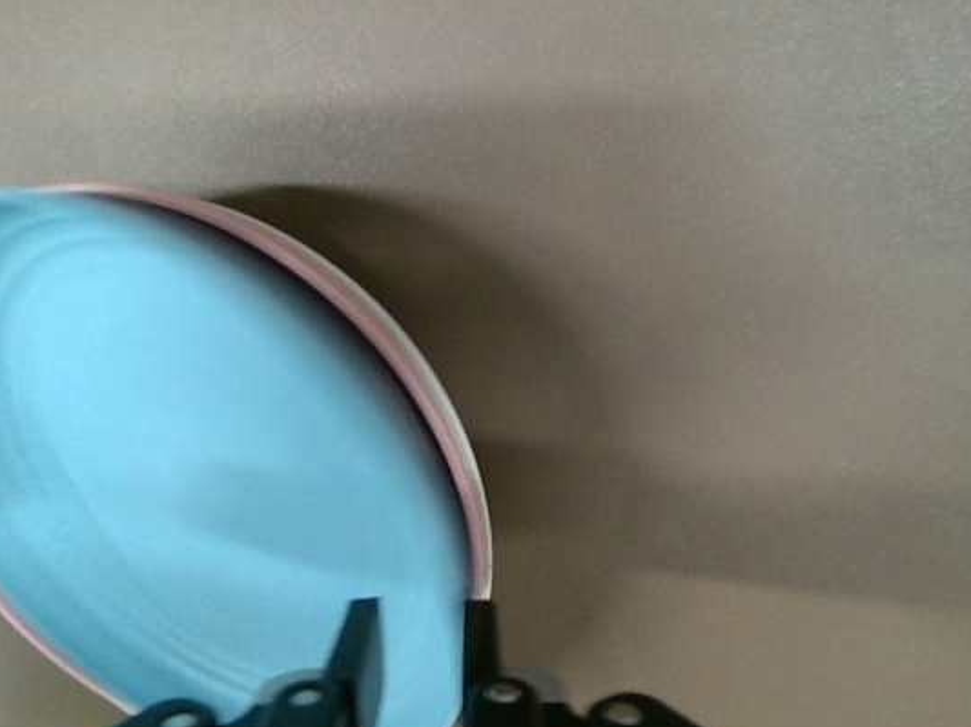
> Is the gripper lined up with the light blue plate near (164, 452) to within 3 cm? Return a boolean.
false
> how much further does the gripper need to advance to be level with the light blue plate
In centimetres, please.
4.5
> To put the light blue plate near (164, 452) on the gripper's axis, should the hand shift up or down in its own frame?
up
